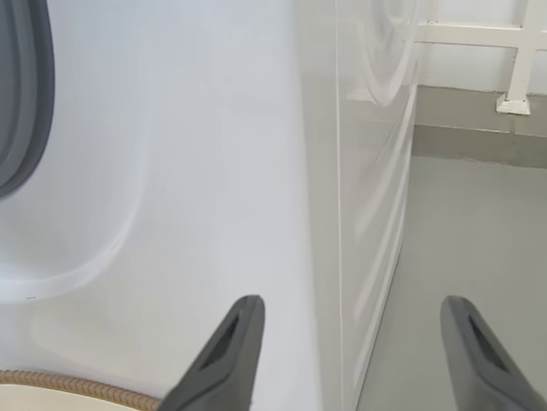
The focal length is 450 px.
**Estimate the true distance between point x=521, y=174 and point x=354, y=2. Use mm.**
about 803 millimeters

**Estimate the true distance between point x=253, y=161 and point x=415, y=219. Use mm.**
about 637 millimeters

**Estimate the true distance between point x=275, y=215 and point x=410, y=284. Use mm.**
about 485 millimeters

**Tell me the distance from the viewpoint to point x=35, y=300. Use mm.**
about 353 millimeters

**When you look at this photo, can you tell me which of the two, point x=410, y=284 or point x=521, y=174, is positioned farther away from the camera that took it?**
point x=521, y=174

